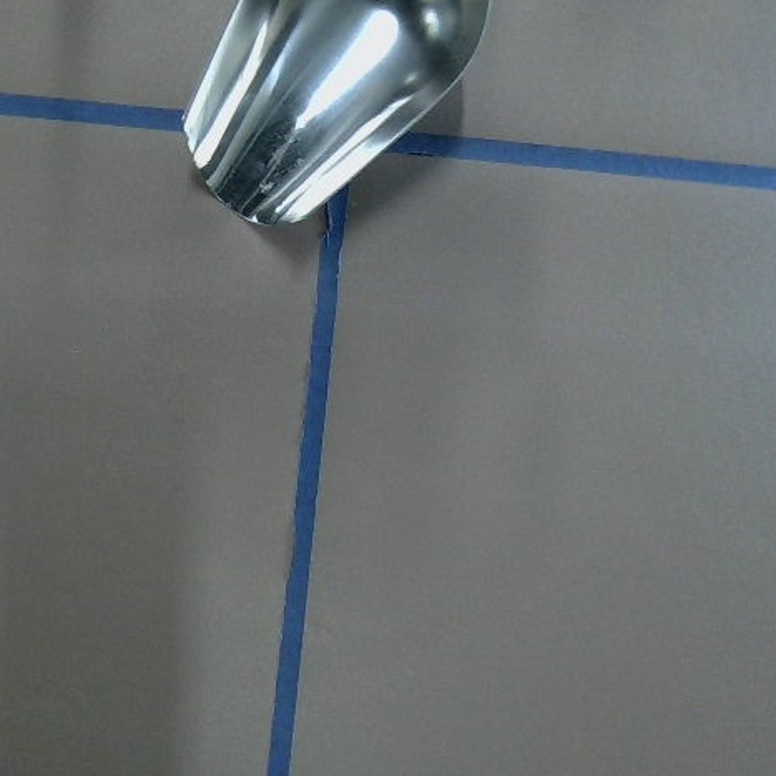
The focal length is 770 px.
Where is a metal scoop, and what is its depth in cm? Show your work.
Position in the image: (334, 83)
Endpoints: (188, 105), (434, 105)
Span in pixels = 434 - 188 = 246 px
Physical span: about 10.8 cm
Distance = focal length * physical span / span in pixels = 770 * 10.8 / 246 = 33.8 cm
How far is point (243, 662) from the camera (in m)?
0.360
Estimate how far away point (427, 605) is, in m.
0.359
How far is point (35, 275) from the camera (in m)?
0.358
